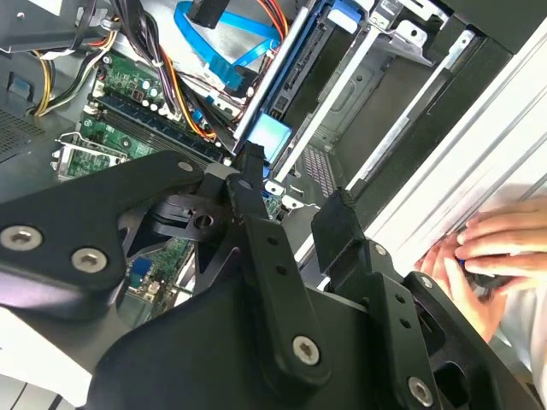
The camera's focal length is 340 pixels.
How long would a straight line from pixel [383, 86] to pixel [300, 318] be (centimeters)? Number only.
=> 29.2
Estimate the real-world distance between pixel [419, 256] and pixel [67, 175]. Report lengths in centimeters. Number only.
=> 44.0
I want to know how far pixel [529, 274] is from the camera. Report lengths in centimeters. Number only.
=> 35.5
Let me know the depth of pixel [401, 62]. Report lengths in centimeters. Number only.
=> 29.2
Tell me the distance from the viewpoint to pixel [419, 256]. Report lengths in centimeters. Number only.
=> 44.4
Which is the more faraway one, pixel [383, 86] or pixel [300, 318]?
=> pixel [383, 86]
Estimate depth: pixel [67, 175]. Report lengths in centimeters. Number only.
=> 37.9
